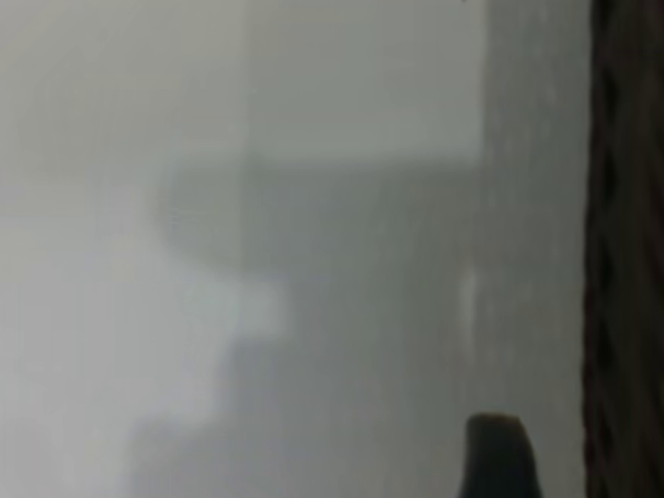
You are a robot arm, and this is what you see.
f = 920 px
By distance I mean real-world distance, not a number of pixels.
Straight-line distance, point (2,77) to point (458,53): 0.126 m.
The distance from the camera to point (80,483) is 0.255 m.
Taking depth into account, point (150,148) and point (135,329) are 0.050 m apart.
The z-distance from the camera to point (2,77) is 0.263 m.
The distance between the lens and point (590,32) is 0.263 m.
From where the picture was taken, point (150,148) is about 0.261 m away.
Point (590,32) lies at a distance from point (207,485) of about 0.167 m.
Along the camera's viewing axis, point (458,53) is 0.263 m out.
